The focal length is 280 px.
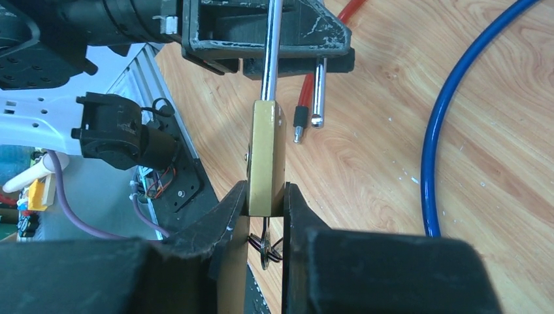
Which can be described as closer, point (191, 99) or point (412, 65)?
point (412, 65)

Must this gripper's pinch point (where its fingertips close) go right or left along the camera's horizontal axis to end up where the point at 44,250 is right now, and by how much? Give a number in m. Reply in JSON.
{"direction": "left", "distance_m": 0.022}

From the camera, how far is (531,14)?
258 mm

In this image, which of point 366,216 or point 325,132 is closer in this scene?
point 366,216

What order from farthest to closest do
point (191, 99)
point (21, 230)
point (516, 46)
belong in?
point (21, 230) > point (191, 99) > point (516, 46)

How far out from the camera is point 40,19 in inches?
7.58

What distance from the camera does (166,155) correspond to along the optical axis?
1.430 ft

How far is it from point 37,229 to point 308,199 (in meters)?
0.718

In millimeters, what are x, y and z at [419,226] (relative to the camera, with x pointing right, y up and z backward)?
(136, -66, -260)

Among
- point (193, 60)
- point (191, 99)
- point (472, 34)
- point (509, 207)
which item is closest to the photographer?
point (193, 60)

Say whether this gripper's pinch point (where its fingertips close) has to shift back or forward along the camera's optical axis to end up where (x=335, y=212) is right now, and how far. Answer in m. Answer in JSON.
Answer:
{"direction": "forward", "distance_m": 0.157}

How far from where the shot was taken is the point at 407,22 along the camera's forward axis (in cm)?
31.9

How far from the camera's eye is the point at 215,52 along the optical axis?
0.497 ft

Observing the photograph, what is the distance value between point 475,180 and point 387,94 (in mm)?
122

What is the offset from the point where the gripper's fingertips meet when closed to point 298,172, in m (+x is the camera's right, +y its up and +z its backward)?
(0.035, -0.003, -0.194)

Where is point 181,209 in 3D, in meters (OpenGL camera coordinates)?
(-0.141, -0.083, -0.428)

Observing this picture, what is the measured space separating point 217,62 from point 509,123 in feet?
0.836

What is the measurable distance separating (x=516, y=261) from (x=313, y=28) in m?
0.239

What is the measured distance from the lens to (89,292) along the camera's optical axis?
0.100 ft

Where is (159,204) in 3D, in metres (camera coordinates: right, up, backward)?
(-0.187, -0.080, -0.456)

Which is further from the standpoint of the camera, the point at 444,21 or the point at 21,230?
the point at 21,230

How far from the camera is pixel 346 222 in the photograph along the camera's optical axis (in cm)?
29.7

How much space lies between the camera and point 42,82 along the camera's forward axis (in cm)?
22.8

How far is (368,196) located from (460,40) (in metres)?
0.185

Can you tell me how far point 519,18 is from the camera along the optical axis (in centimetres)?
26.2

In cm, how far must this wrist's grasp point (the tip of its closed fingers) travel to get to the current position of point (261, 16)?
9.4

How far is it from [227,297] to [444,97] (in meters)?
0.278
